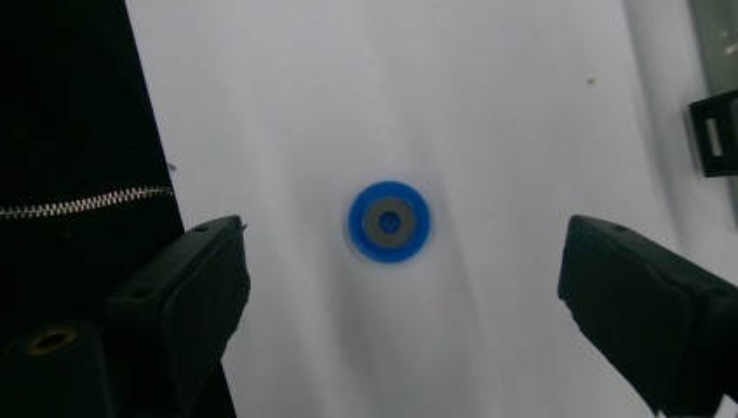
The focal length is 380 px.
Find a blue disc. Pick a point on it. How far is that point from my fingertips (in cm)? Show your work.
Where the fingertips would meet: at (398, 230), depth ≈ 11.2 cm
Blue disc: at (389, 213), depth ≈ 13.9 cm
Ahead = object depth - fingertip depth = 13.9 - 11.2 = 2.7 cm
Right of the fingertips ≈ -0.1 cm
Down from the fingertips ≈ -0.5 cm
Total distance = √(ahead² + right² + down²) = √(2.7² + (-0.1)² + (-0.5)²) = 2.7 cm
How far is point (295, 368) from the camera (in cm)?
14.6
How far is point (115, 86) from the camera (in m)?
0.158
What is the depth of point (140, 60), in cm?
14.2
